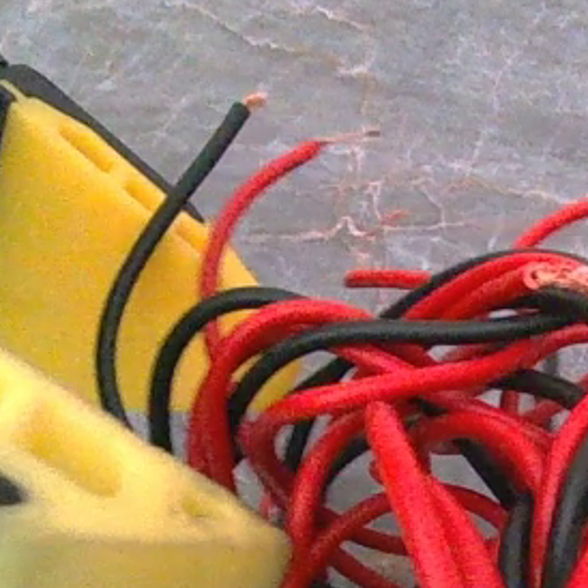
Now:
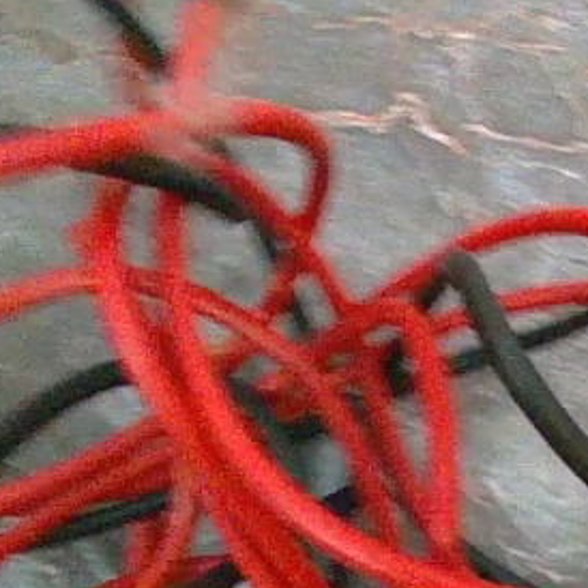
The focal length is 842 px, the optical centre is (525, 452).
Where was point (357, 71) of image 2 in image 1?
[318, 211]
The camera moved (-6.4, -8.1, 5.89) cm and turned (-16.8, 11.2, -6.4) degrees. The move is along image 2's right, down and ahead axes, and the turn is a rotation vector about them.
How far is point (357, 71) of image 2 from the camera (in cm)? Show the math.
Match in image 1: (318, 211)
Lens distortion: small
Corrected for the turn = (318, 211) rotated by (16.8, -11.2, 6.4) degrees = (134, -162)
Shift in y = -162 - 71 = -233 px
Pixels from centre = -162 - 452 = -614 px
Depth = (focal length * move down - pixels from centre * move ahead) / shift = (842 * (-8.1) - (-614) * 5.89) / (-233) = (-6820.2 - (-3616.46)) / (-233) = -3203.74 / (-233) = 13.7 cm
